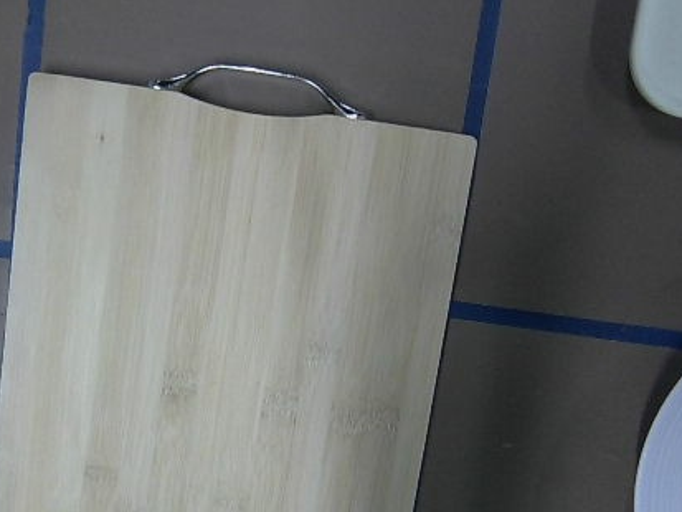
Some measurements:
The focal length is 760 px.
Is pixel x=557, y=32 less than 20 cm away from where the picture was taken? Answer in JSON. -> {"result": false}
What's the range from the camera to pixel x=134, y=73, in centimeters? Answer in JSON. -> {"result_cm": 41.3}
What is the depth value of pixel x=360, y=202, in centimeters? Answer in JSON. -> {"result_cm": 41.1}
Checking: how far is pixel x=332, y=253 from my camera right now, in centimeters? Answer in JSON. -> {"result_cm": 41.3}
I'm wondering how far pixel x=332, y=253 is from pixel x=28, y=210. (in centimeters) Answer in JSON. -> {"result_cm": 16.6}
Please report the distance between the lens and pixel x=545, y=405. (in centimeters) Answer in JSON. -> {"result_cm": 43.1}
